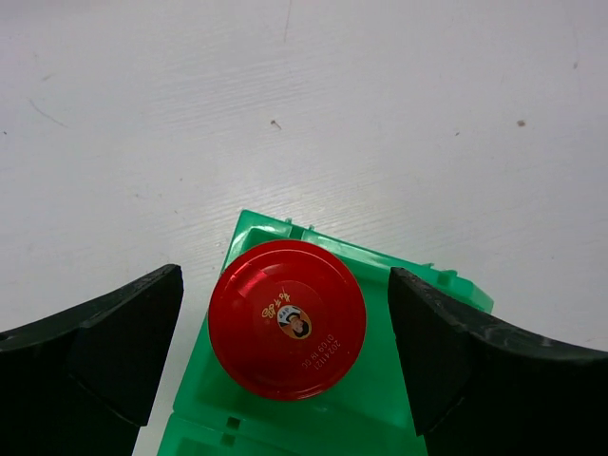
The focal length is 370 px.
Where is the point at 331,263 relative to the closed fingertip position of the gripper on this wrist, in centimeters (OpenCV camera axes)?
(2.0, -0.3, 0.7)

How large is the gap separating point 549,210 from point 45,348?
34.5 cm

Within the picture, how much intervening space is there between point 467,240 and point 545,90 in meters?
0.149

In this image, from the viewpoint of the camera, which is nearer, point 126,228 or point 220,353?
point 220,353

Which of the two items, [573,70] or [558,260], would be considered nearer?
[558,260]

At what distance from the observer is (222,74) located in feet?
1.027

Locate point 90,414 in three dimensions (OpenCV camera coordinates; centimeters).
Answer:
(-4.8, 4.2, 8.5)

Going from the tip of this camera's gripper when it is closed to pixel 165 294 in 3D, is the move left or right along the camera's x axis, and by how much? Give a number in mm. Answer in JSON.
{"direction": "left", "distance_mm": 41}

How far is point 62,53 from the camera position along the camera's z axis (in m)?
0.314

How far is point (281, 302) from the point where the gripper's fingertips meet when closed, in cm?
1.3

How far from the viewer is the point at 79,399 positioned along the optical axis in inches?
3.19

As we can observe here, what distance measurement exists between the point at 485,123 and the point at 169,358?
1.044ft

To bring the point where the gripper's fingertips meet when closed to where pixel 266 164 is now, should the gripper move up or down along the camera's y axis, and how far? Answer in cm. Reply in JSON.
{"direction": "up", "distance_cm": 7.1}

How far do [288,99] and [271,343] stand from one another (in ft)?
0.730

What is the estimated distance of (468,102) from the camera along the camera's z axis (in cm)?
31.2

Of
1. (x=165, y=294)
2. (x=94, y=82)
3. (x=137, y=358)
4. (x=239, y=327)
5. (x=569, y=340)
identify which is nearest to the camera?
(x=137, y=358)

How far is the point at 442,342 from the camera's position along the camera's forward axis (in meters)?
0.093

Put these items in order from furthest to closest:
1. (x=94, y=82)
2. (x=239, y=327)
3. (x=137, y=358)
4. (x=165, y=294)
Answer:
1. (x=94, y=82)
2. (x=239, y=327)
3. (x=165, y=294)
4. (x=137, y=358)

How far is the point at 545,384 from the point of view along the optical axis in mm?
54

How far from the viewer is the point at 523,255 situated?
29.6cm

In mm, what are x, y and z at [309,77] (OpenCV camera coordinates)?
(10, -130, 313)

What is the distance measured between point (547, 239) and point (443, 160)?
0.105 meters

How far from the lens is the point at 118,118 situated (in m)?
0.307

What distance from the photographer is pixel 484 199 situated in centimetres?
30.1

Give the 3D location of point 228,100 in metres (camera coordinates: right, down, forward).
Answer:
(-0.057, -0.110, 0.310)

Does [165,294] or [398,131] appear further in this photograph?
[398,131]

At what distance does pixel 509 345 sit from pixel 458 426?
0.026m
